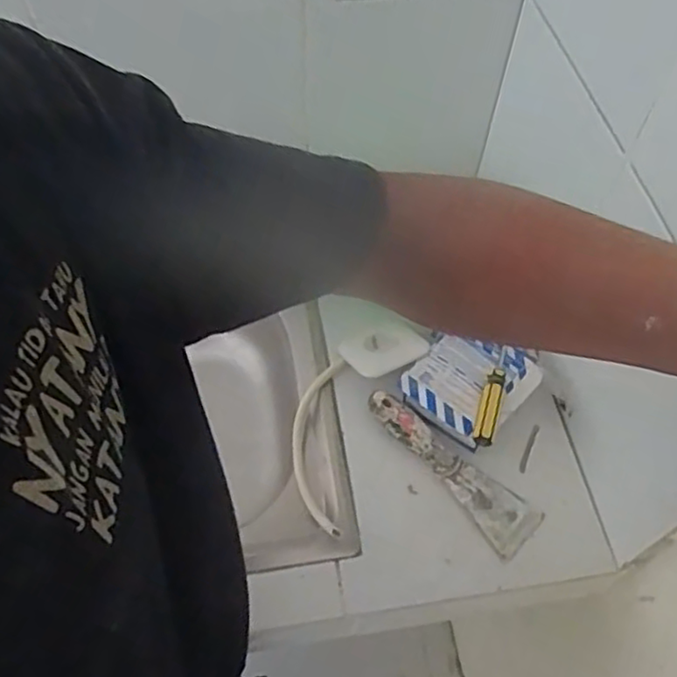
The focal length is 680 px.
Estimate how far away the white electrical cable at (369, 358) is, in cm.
69.9
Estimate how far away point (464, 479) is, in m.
0.649
